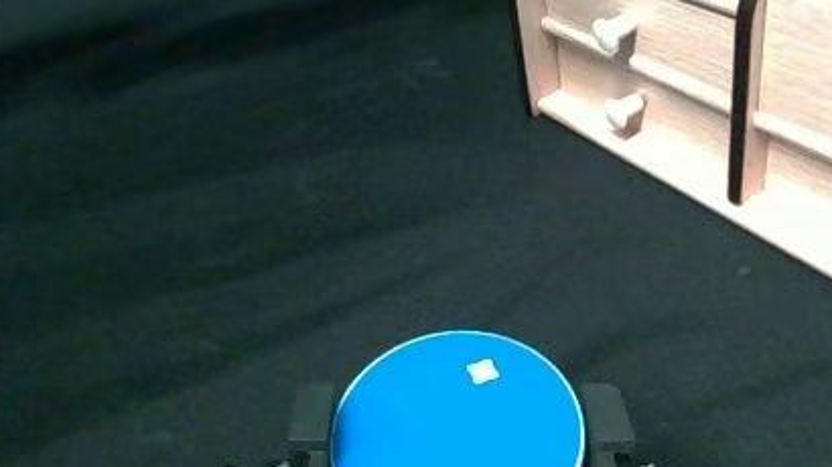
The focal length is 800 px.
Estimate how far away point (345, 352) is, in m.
0.273
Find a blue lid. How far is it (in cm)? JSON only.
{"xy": [459, 427], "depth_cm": 14.7}
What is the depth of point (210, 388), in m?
0.270
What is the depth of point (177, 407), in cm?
26.6
